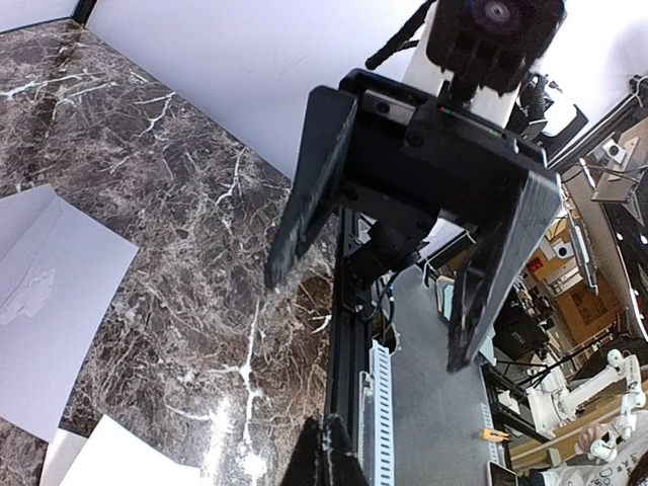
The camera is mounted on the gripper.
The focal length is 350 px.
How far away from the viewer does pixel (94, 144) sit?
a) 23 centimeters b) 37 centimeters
b
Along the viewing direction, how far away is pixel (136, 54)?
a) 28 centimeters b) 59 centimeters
b
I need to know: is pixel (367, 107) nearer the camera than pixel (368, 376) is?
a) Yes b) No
a
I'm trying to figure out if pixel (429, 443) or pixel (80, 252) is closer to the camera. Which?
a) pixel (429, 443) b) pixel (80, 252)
b
